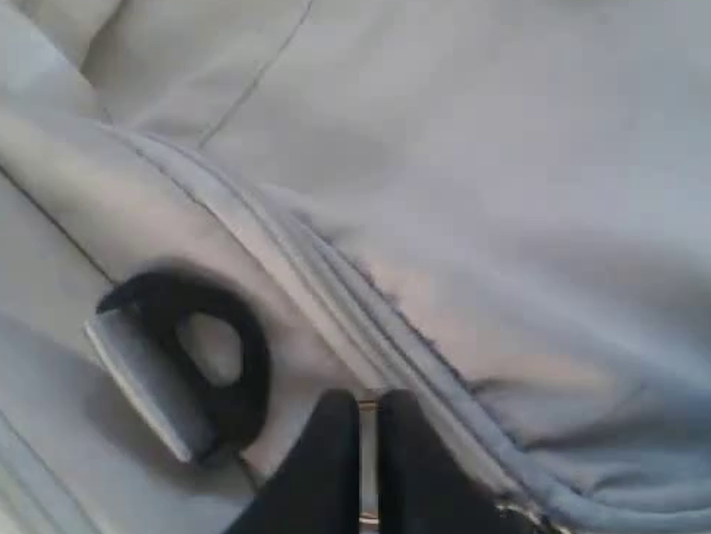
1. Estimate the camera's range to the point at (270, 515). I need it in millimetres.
81 millimetres
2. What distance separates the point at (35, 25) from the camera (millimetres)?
302 millimetres
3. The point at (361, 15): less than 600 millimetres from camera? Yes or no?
yes
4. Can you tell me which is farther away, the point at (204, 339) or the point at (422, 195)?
the point at (422, 195)
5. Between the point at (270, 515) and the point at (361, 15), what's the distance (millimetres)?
233 millimetres
